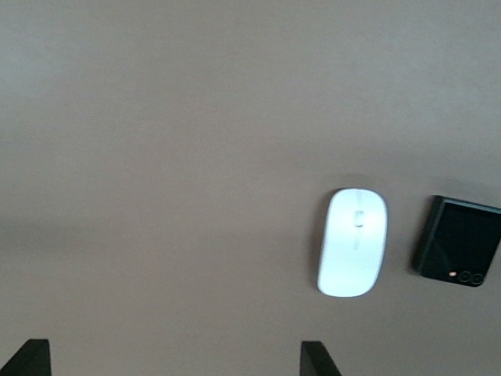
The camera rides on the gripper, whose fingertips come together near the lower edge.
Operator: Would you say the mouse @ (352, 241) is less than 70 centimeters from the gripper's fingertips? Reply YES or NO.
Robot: YES.
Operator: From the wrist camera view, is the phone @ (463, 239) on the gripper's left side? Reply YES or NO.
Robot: NO.
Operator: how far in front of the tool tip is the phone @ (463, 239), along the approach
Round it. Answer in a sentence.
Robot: The phone @ (463, 239) is 25 centimeters ahead.
